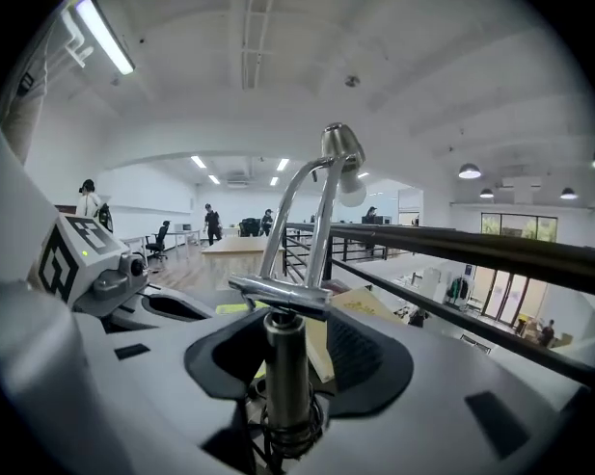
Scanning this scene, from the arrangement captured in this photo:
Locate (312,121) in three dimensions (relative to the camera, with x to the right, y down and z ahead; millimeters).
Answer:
(284, -2119, 2248)

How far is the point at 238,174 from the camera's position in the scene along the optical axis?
5.58 meters

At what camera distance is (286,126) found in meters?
2.16

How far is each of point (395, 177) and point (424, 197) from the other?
75.38 inches

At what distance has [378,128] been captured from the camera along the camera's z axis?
258.5 cm

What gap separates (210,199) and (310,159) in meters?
5.26

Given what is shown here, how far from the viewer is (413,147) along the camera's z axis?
2.94 metres

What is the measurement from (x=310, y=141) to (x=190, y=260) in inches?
173.45

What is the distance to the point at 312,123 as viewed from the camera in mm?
2257

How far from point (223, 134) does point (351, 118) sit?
2.48 meters

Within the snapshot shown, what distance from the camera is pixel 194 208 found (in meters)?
5.64

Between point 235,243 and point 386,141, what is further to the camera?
point 386,141

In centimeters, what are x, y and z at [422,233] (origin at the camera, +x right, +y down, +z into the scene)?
(39.2, -1.2, 37.4)

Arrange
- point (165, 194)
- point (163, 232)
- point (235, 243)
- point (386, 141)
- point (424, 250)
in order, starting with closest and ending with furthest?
point (424, 250), point (235, 243), point (386, 141), point (163, 232), point (165, 194)

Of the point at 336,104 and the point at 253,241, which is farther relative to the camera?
the point at 336,104

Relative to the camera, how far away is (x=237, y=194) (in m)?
5.95

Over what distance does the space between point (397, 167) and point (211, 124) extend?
13.231 feet

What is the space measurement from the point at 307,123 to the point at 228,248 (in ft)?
8.11

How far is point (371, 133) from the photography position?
2.58m

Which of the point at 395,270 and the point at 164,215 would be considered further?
the point at 164,215

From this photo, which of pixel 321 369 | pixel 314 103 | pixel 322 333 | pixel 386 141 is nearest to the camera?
pixel 321 369

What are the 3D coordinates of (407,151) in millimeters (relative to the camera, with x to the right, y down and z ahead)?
(2861, -2235, 2935)

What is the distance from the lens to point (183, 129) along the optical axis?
5.581 ft
